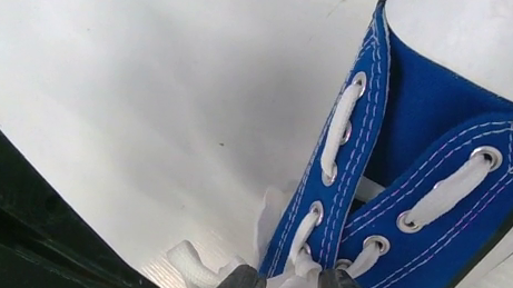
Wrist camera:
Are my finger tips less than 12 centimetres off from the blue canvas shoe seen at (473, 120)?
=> yes
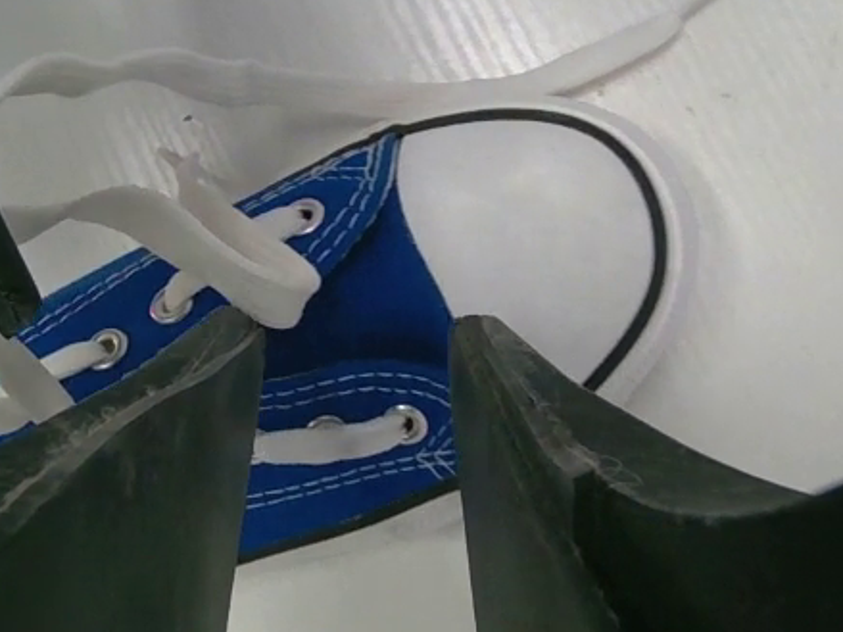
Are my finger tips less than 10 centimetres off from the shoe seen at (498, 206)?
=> yes
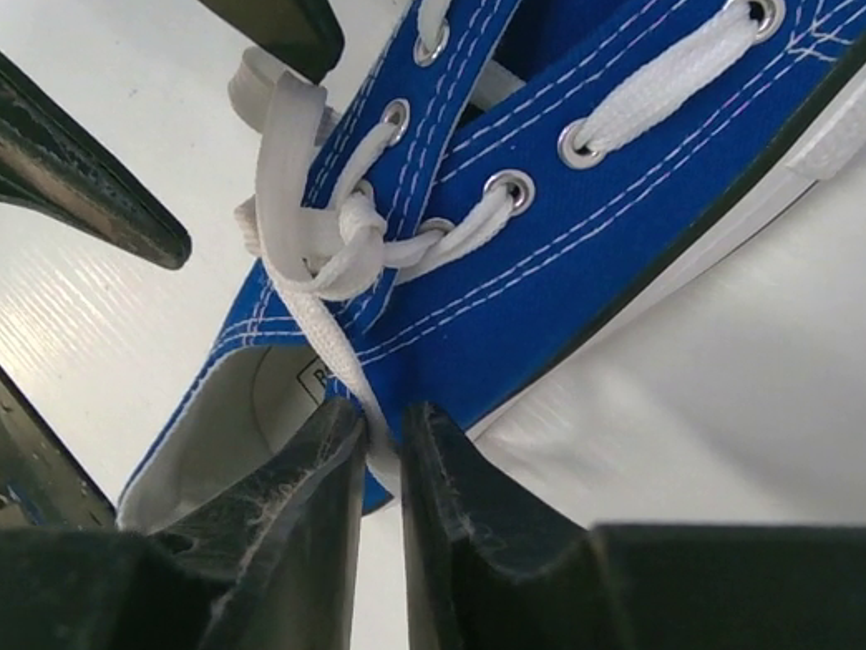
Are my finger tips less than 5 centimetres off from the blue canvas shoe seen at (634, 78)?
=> no
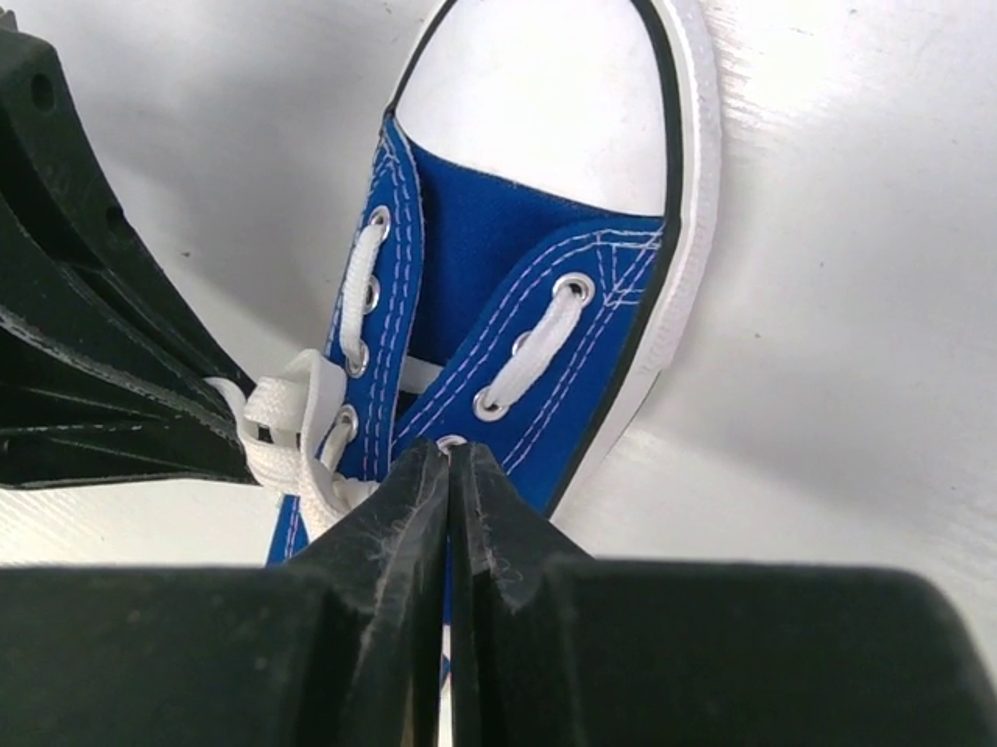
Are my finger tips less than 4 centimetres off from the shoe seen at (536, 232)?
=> no
